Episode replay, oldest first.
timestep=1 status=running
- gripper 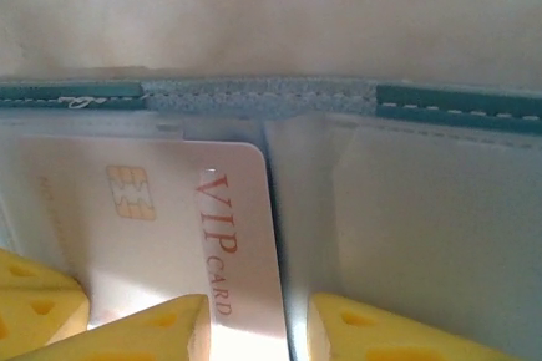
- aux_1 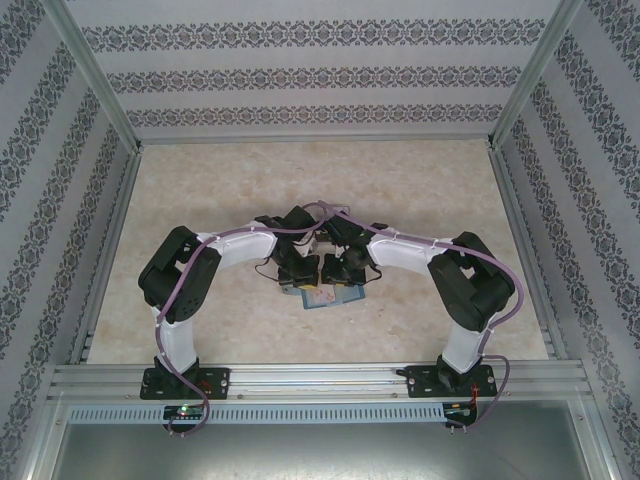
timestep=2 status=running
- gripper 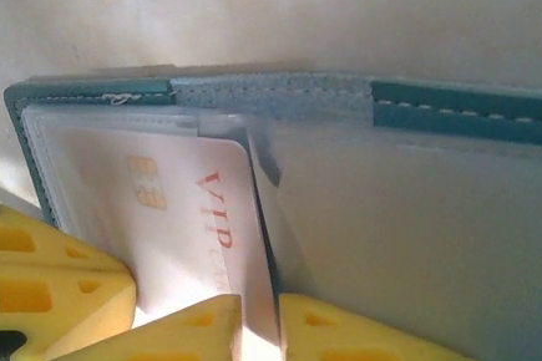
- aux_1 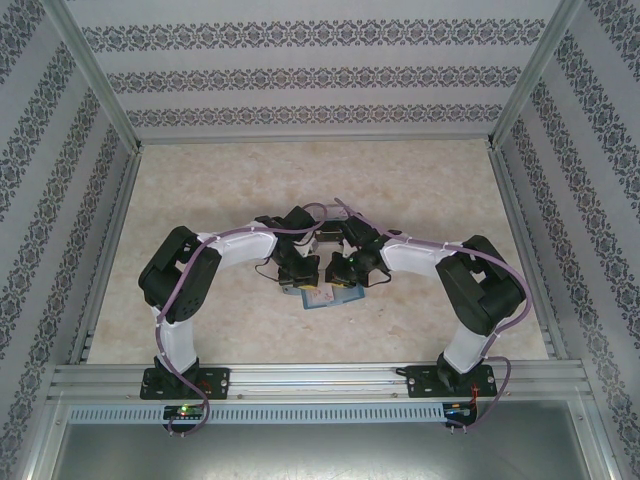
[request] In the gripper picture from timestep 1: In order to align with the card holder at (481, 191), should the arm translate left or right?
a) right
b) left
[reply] a) right
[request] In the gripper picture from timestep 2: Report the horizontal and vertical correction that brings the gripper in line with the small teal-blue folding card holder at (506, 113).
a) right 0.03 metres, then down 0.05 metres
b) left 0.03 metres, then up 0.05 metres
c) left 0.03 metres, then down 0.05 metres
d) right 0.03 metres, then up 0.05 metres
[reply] d) right 0.03 metres, then up 0.05 metres
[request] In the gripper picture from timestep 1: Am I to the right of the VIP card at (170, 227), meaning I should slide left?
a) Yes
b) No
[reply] a) Yes
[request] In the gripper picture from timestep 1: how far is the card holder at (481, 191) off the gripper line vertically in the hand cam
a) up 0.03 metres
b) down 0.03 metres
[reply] a) up 0.03 metres
